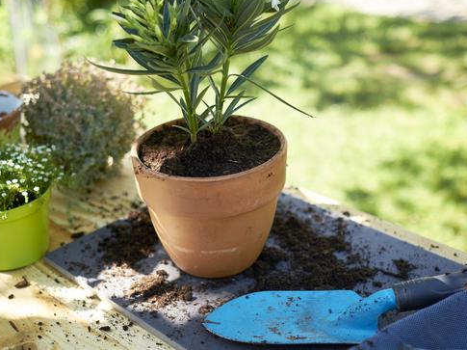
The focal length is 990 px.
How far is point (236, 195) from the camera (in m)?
0.955
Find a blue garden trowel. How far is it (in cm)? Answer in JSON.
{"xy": [359, 310], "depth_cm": 91.4}
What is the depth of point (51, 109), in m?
1.157
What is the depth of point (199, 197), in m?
0.950
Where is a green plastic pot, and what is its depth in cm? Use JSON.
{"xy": [10, 236], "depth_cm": 102.3}
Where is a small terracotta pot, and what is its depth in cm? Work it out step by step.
Pixel: (212, 211)
Edges: (150, 215), (275, 205)
Size in pixels = √((275 - 150)² + (215 - 205)²) = 125 px
Physical size ≈ 12.4 cm
Distance = focal length × physical size / size in pixels = 990 × 12.4 / 125 = 98.2 cm
